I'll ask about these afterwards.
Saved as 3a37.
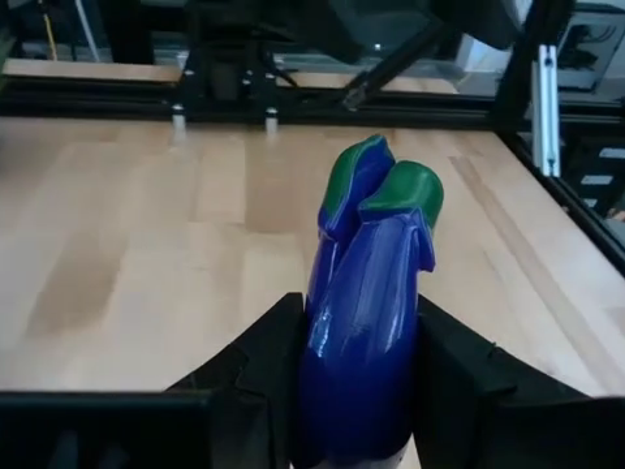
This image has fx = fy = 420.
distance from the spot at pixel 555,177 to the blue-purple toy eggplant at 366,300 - 493 millimeters
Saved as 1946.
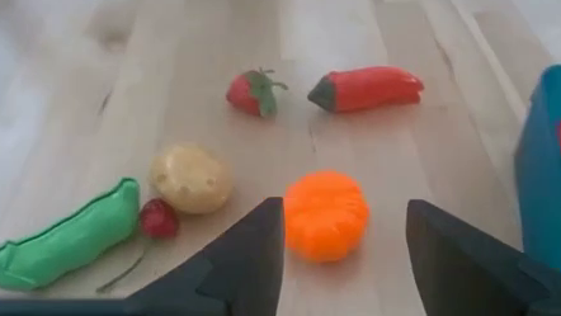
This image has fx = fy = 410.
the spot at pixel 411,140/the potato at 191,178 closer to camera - the potato at 191,178
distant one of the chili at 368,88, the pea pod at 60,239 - the chili
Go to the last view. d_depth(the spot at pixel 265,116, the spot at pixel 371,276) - 82 millimeters
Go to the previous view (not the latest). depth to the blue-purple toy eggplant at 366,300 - 79 millimeters
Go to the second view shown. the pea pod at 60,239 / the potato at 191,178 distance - 78 millimeters
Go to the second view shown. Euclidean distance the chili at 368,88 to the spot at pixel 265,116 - 80 millimeters
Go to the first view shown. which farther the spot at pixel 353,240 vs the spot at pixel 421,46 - the spot at pixel 421,46
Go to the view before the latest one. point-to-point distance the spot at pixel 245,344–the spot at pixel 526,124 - 576 millimeters
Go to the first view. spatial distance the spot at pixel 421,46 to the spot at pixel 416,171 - 443 millimeters
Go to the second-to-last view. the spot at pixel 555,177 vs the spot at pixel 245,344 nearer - the spot at pixel 245,344
